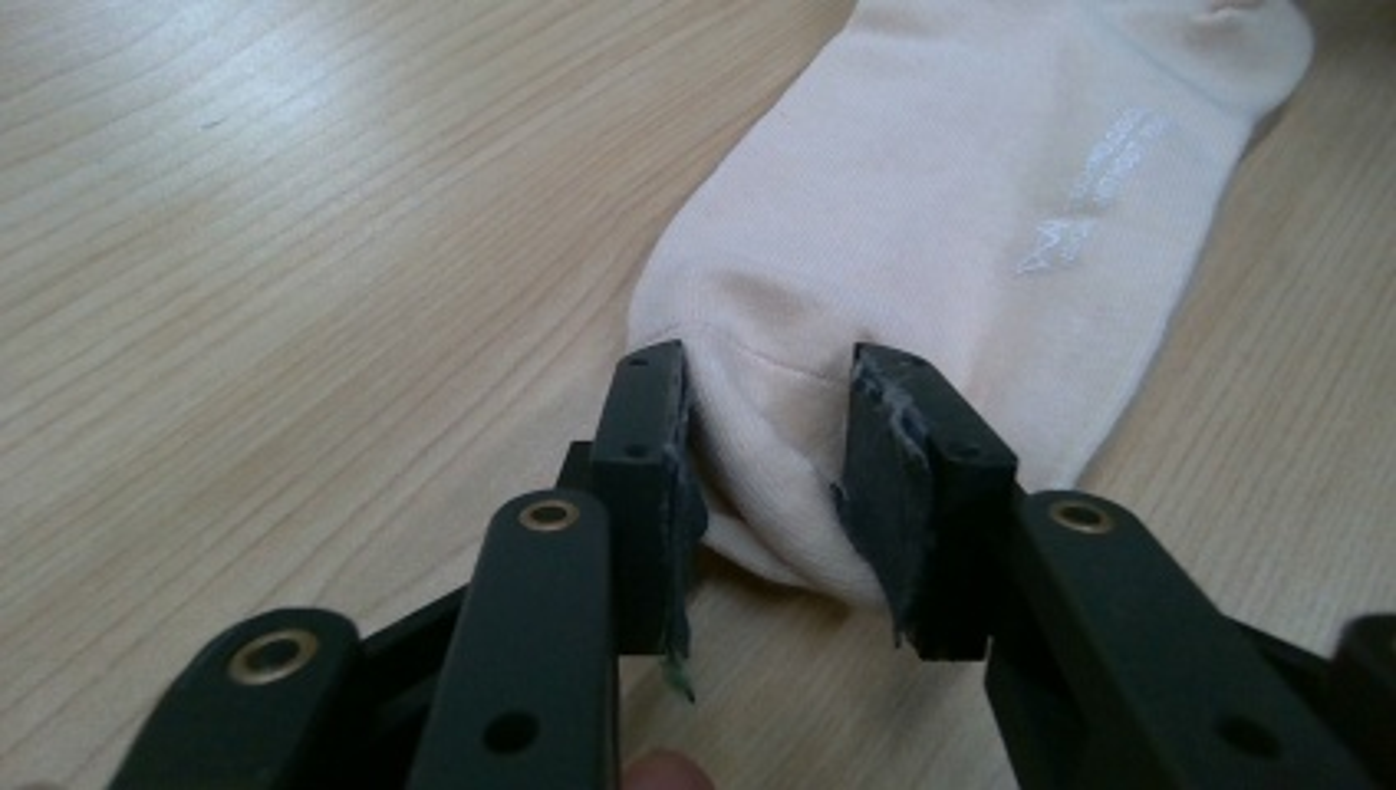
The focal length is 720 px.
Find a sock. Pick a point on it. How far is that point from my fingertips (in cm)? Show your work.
Where the fingertips would meet: pixel (759, 442), depth ≈ 11.4 cm
Sock: pixel (956, 205), depth ≈ 12.4 cm
Ahead = object depth - fingertip depth = 12.4 - 11.4 = 1.0 cm
Right of the fingertips ≈ 3.5 cm
Down from the fingertips ≈ -4.0 cm
Straight-line distance = √(ahead² + right² + down²) = √(1.0² + 3.5² + (-4.0)²) = 5.4 cm
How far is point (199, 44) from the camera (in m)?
0.148
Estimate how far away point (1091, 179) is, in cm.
13.1
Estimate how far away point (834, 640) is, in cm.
10.1
